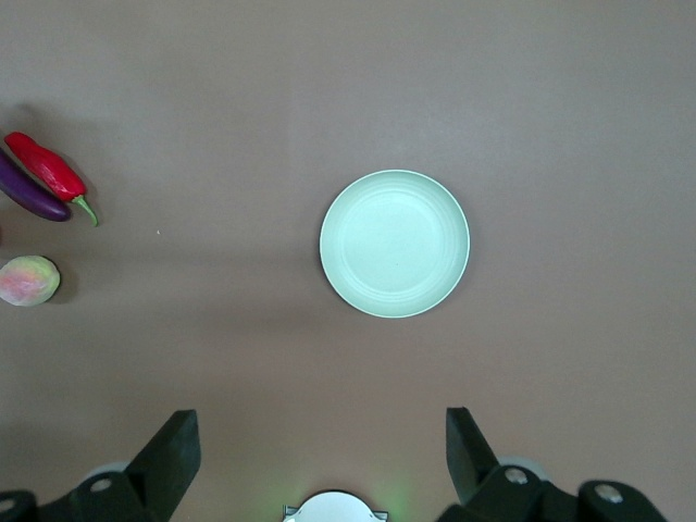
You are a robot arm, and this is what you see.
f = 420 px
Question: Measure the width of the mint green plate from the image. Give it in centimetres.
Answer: around 22.6 centimeters

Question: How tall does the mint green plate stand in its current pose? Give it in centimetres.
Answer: around 1.9 centimeters

